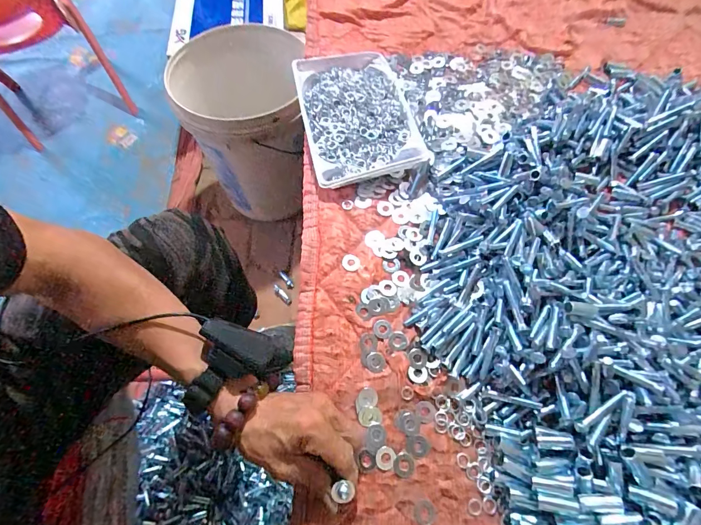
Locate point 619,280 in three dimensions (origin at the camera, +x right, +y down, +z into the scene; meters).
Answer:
(0.311, 0.021, 0.420)

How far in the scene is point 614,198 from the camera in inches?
19.19

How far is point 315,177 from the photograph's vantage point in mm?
487

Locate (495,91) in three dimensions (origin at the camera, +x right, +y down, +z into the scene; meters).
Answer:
(0.217, -0.256, 0.546)

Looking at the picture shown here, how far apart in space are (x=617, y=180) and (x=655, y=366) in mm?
272

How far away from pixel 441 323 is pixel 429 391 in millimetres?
76

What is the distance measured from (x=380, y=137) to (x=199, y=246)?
28.1cm

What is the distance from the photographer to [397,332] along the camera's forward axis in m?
0.42

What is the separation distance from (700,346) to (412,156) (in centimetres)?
37.4

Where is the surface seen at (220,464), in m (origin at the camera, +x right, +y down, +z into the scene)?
(-0.253, 0.394, 0.711)

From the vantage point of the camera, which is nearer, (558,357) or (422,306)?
(558,357)

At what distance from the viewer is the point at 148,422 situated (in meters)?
0.75

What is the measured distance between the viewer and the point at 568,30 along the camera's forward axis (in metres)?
0.62

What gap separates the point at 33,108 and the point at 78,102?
119 mm

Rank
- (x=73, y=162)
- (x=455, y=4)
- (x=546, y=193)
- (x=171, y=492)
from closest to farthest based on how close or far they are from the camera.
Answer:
(x=546, y=193)
(x=455, y=4)
(x=171, y=492)
(x=73, y=162)

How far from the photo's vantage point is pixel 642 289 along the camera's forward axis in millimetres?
419

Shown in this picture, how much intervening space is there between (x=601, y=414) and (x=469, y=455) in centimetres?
13.0

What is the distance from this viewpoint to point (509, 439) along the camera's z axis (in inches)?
14.38

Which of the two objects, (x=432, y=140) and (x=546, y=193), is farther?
(x=432, y=140)

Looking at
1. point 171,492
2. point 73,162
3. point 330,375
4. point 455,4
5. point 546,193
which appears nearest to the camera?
point 330,375

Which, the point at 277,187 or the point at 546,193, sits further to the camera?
the point at 277,187

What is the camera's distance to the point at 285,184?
2.666ft

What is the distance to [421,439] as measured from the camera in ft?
1.25
